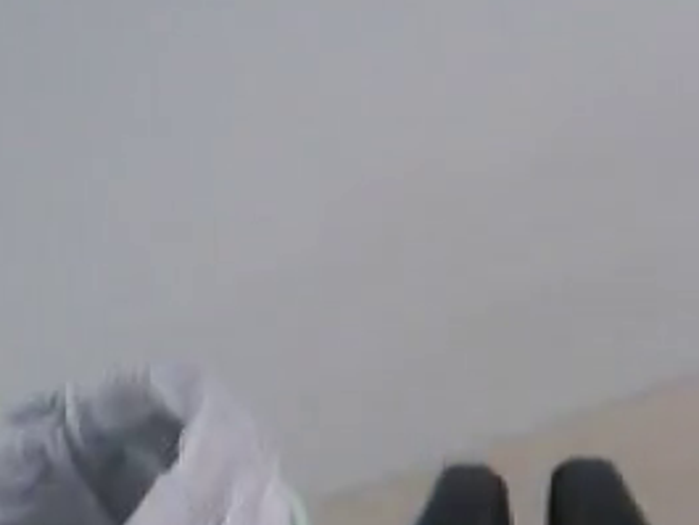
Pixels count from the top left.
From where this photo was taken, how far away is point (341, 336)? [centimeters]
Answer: 79.3
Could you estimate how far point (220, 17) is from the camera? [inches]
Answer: 26.5
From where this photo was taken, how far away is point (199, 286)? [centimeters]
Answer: 79.2
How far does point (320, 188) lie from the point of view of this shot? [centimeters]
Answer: 72.7
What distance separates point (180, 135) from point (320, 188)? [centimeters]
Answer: 8.0
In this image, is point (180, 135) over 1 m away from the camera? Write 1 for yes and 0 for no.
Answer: 0
